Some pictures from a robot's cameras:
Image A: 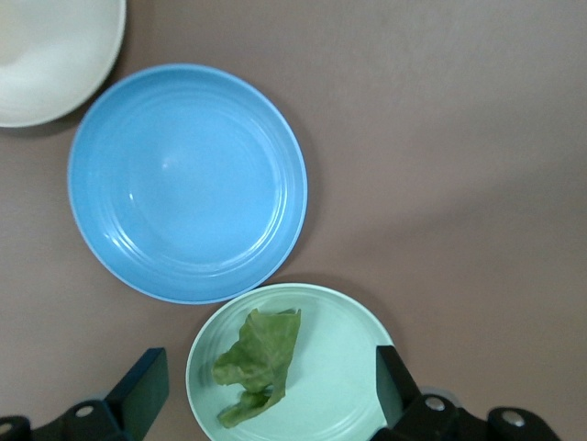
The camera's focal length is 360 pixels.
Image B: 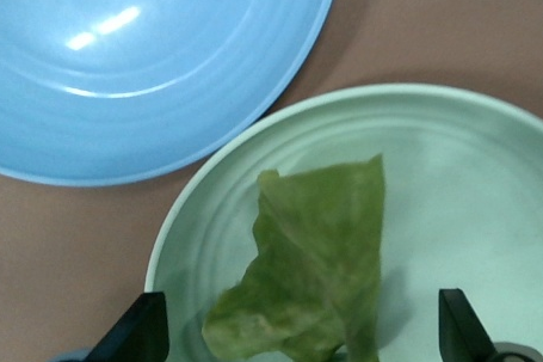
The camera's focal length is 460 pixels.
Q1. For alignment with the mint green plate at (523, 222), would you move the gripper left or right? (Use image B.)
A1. The answer is right.

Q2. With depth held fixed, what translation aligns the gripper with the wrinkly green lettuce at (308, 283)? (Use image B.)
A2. I'd say 0.1 cm to the right and 0.3 cm up.

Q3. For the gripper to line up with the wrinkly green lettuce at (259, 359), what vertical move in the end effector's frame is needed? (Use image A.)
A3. 8.1 cm down in the tool frame.

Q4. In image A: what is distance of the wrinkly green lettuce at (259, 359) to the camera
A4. It's 31.7 cm away.

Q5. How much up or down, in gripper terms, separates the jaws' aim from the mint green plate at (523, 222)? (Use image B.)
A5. Approximately 2.0 cm up.

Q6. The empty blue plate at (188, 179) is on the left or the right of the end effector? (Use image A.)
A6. Left.

